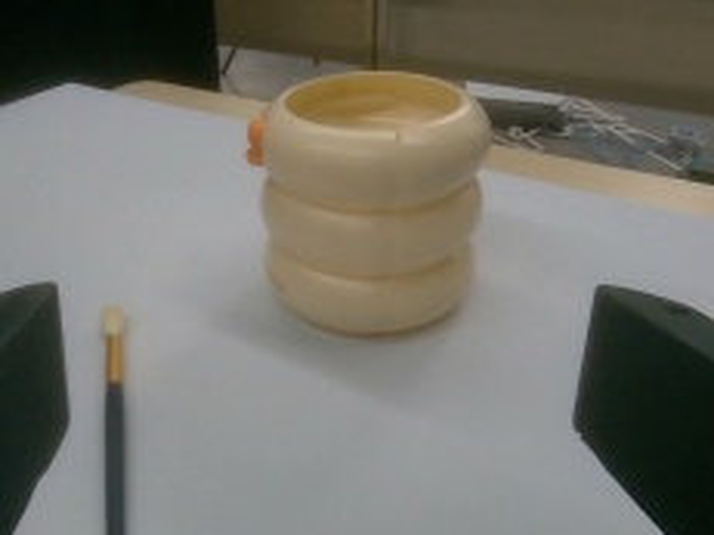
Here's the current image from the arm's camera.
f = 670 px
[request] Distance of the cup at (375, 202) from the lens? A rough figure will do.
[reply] 11in
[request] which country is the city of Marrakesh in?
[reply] Marrakesh is in Morocco.
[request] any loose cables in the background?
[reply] Yes, there's a tangle of cables at the upper right.
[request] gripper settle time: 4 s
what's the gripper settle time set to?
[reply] The gripper settle time is 4 s.
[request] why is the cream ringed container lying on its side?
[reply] It isn't on its side, it's standing upright.
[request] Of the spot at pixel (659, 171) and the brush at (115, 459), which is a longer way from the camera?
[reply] the spot at pixel (659, 171)
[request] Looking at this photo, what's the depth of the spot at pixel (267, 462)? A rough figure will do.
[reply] 10in
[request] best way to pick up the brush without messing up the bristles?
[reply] Grip it by the handle.
